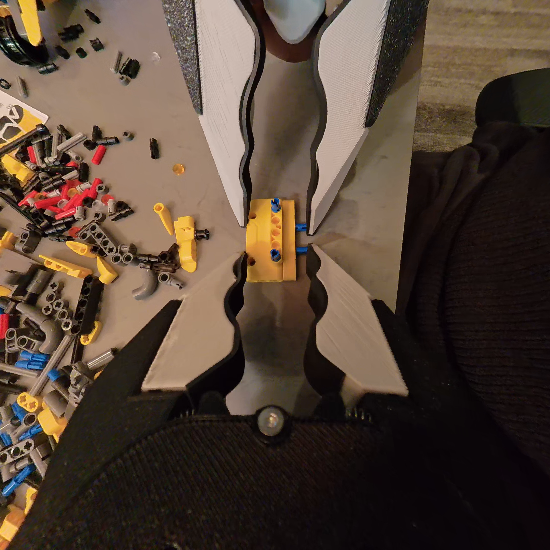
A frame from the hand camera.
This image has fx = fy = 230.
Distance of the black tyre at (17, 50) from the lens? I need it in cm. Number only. 19.7
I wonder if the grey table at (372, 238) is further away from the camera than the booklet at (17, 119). No
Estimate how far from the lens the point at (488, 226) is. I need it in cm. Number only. 17.9
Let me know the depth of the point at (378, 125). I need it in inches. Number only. 6.7
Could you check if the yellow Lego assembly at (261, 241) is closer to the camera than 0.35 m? Yes
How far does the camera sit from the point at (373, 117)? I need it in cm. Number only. 10.5
